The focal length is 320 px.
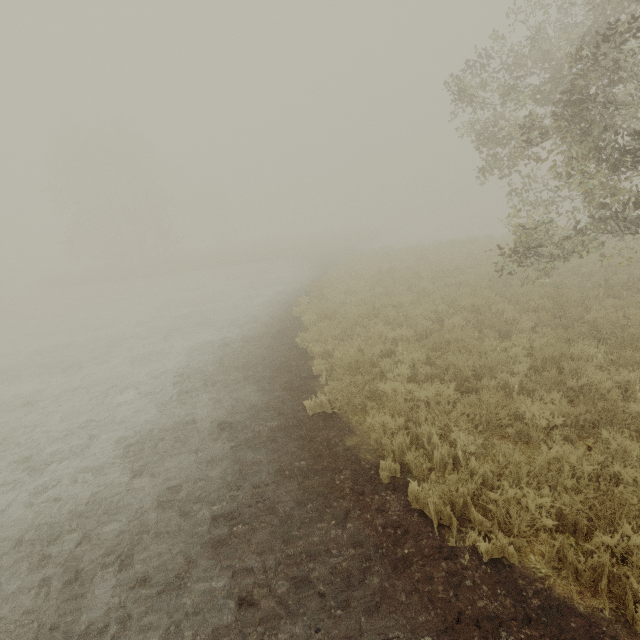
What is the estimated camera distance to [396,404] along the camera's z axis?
5215 millimetres

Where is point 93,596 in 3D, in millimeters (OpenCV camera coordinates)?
(-2433, 2970, 3438)

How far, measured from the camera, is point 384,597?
3.03 m

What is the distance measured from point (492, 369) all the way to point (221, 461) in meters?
5.02

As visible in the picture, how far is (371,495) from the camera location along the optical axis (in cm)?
411

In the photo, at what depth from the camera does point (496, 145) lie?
34.2 feet

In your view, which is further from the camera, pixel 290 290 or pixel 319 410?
pixel 290 290

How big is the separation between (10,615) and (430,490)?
4.67m

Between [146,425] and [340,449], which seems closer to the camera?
[340,449]

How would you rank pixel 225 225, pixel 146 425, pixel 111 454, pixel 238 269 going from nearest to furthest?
pixel 111 454 < pixel 146 425 < pixel 238 269 < pixel 225 225

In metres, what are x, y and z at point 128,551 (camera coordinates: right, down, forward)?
(-2.32, 2.81, 3.88)

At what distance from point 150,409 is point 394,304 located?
721cm

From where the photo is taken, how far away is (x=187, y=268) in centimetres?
3297

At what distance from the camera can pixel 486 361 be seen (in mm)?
5836

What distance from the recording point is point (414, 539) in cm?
350

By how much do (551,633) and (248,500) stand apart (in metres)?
3.33

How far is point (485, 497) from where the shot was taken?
3.67 m

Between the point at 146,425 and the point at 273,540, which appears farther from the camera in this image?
the point at 146,425

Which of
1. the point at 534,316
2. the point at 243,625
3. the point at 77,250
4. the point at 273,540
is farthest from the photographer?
the point at 77,250

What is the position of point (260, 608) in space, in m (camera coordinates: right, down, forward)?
(-0.58, 2.79, 3.10)

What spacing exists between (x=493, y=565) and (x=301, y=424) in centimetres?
332
